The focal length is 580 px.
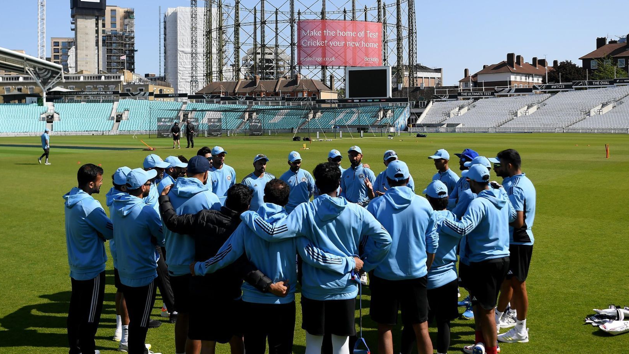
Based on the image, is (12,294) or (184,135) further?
(184,135)

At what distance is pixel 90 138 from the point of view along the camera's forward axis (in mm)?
61398

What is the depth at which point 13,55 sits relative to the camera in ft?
250

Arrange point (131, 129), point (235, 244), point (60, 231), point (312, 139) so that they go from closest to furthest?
point (235, 244) → point (60, 231) → point (312, 139) → point (131, 129)

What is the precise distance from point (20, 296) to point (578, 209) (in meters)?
13.7

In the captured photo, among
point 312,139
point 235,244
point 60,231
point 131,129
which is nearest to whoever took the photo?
point 235,244

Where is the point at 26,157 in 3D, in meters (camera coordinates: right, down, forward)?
(-16.64, -1.12, 33.14)

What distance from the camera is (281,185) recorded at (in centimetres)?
498

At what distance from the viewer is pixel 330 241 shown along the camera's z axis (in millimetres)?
4871

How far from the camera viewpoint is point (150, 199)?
7.48 m

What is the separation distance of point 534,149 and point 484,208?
112 ft

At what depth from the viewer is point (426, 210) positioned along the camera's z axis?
5.49 metres

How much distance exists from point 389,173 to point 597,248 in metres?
7.65

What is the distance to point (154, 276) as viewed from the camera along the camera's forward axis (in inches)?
236

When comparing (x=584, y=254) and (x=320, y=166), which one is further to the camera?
(x=584, y=254)

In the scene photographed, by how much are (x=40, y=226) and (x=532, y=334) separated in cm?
1137

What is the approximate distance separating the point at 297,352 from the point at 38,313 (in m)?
3.86

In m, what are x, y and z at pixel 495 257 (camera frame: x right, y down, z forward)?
(1.88, 0.84, 6.00)

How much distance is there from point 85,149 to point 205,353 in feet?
127

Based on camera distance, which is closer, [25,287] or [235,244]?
[235,244]

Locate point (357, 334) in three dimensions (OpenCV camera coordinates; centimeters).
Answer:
(52, 194, 707)

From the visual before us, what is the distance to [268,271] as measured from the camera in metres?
4.86

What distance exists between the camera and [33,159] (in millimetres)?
31717
